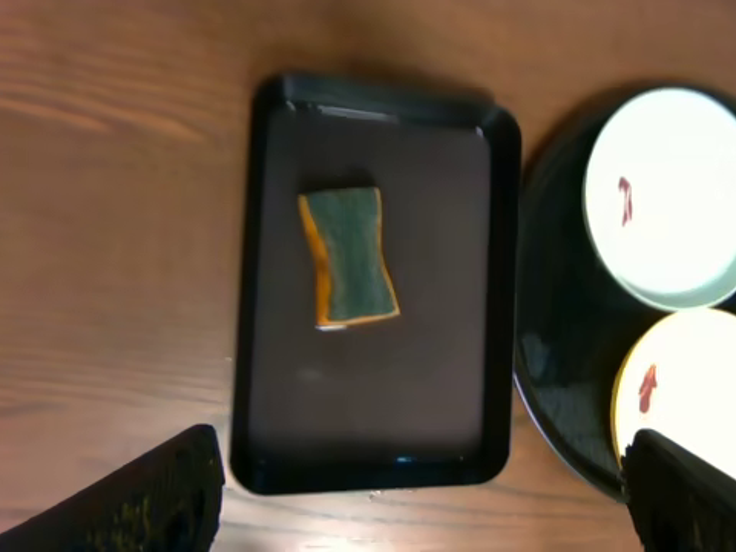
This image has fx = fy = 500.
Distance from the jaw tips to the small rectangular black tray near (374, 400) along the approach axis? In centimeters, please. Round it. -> 22 cm along the approach axis.
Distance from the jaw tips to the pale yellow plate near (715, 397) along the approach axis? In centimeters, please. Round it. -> 27 cm along the approach axis.
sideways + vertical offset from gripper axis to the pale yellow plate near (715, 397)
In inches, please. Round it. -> The alignment correction needed for the pale yellow plate near (715, 397) in the gripper frame is 10 in right and 8 in down.
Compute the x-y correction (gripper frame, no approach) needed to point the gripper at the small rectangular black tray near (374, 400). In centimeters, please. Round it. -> It's 4 cm left and 17 cm down in the gripper's frame.
